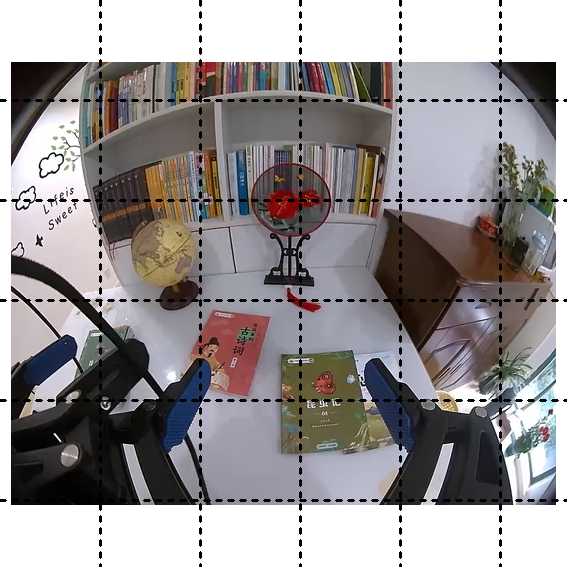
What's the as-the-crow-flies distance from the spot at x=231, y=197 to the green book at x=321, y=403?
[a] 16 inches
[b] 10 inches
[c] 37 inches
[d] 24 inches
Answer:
d
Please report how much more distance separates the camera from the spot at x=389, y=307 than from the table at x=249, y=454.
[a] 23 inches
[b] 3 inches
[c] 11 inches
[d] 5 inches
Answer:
c
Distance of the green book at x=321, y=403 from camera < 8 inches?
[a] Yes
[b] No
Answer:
b
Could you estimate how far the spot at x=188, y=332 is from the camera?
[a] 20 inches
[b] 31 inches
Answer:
a
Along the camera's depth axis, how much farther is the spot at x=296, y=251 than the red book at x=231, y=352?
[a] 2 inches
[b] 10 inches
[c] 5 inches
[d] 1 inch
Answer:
c
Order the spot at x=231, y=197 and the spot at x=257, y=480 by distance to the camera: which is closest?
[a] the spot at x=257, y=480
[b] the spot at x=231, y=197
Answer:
a
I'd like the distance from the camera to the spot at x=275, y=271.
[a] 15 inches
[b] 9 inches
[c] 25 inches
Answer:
c
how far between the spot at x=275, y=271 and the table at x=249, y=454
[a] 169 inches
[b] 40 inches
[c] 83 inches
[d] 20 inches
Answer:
d
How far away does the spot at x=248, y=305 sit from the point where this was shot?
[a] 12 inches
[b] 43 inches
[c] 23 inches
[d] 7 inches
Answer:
c
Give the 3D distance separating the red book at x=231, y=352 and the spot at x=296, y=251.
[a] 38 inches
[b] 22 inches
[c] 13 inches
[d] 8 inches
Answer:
c
